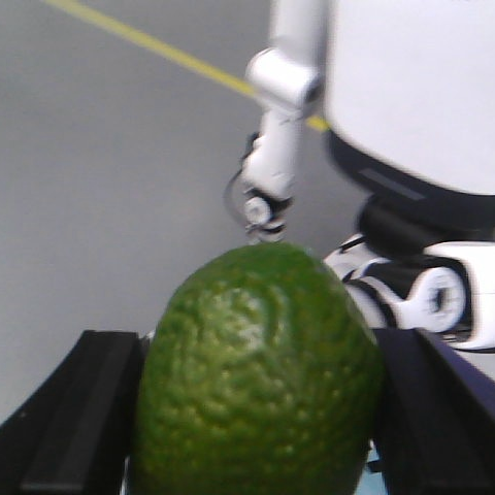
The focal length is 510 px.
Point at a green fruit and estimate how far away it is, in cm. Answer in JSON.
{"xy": [261, 381], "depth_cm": 9.4}
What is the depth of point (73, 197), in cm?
184.4
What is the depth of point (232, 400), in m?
0.093
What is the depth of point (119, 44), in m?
2.834
